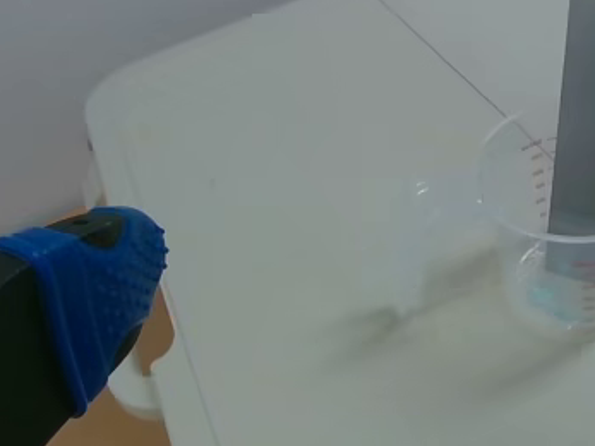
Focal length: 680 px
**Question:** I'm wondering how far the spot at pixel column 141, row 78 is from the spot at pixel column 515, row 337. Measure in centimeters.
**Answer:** 39.2 centimeters.

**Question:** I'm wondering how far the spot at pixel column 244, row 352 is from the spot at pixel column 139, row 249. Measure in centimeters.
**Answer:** 27.1 centimeters.

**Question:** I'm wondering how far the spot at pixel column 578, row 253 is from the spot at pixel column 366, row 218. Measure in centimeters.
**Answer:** 15.6 centimeters.

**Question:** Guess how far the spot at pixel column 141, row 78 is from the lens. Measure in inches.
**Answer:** 23.1 inches.

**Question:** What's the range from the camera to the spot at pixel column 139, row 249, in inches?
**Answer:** 4.3 inches.

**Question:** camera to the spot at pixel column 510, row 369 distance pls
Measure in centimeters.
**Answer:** 32.6 centimeters.

